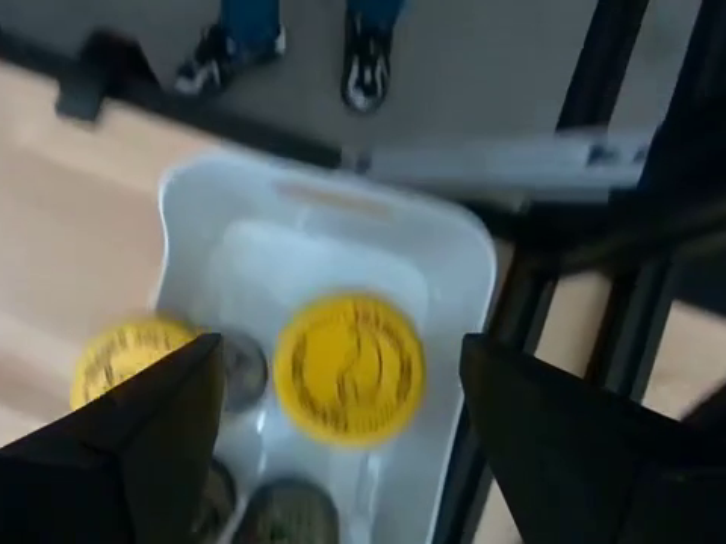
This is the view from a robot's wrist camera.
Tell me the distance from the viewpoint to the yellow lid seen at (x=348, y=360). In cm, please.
15.5
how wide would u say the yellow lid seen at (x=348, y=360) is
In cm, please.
4.7
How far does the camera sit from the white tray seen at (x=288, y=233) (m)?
0.270
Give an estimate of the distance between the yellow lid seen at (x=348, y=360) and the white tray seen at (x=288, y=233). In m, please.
0.127
